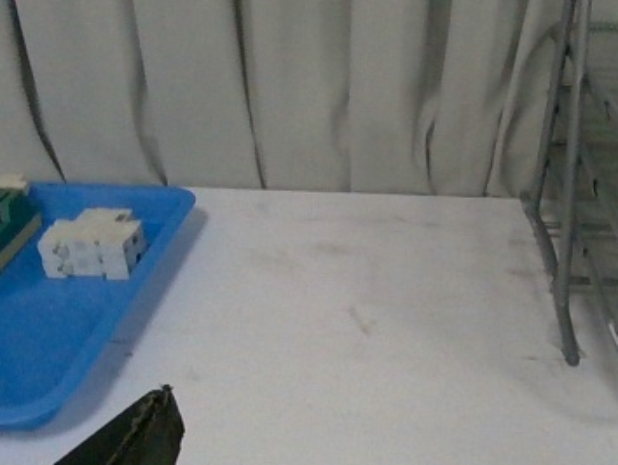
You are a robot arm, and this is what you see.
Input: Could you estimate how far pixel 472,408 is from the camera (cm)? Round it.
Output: Approx. 46 cm
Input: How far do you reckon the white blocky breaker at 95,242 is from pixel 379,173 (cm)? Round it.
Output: Approx. 29 cm
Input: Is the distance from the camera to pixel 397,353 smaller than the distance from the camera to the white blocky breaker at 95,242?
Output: Yes
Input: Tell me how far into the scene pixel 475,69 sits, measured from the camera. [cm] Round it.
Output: Approx. 65 cm
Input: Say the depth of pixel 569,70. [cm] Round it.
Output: Approx. 62 cm
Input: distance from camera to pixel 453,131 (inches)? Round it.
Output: Approx. 27 in
